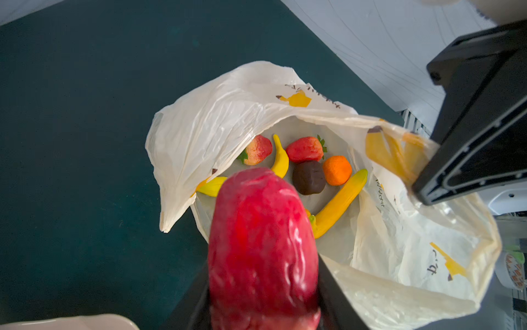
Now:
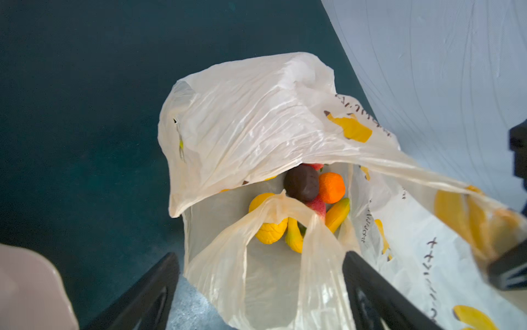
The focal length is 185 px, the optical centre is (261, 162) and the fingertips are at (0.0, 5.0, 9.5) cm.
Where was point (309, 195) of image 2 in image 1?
[318, 188]
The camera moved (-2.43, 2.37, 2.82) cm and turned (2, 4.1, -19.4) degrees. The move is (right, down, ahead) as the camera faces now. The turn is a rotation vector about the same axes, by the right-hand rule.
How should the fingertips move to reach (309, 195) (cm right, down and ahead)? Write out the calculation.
Match in image 1: (318, 188)
Lens distortion: small
Corrected for the turn = (318, 188) rotated by (-2, -4.1, 19.4) degrees = (292, 209)
Parallax in x = 292 - 309 = -17 px
Pixels from centre = 292 - 261 = 31 px
Depth = (focal length * move right - pixels from centre * move ahead) / parallax = (185 * (-2.43) - 31 * 2.82) / (-17) = (-449.55 - 87.42) / (-17) = -536.97 / (-17) = 31.6 cm
Right of the camera ~ 8.2 cm
Down from the camera ~ 5.3 cm
From the fingertips = (right, down, depth) - fingertips = (8.2, 5.3, 31.6) - (0.0, 5.0, 9.5) = (8.2, 0.3, 22.1) cm
Between the fingers? no
